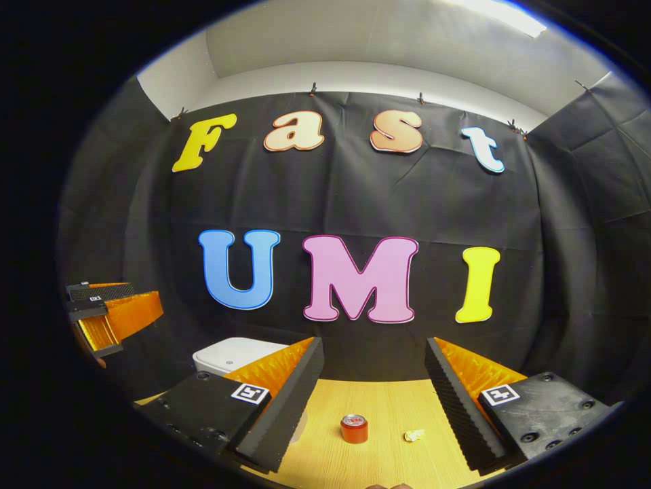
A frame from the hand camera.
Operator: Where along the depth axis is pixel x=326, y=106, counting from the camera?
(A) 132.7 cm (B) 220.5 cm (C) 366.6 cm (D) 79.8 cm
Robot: D
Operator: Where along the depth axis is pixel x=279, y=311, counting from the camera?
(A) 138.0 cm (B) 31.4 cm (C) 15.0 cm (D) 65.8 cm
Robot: D
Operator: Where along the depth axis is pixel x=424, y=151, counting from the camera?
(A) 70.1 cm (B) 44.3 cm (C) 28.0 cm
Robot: A
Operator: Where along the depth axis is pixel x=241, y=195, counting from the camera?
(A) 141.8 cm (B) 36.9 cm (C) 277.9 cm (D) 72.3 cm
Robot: D
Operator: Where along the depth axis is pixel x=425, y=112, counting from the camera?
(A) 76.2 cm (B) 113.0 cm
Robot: A
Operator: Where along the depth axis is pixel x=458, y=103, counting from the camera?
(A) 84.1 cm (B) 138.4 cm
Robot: A
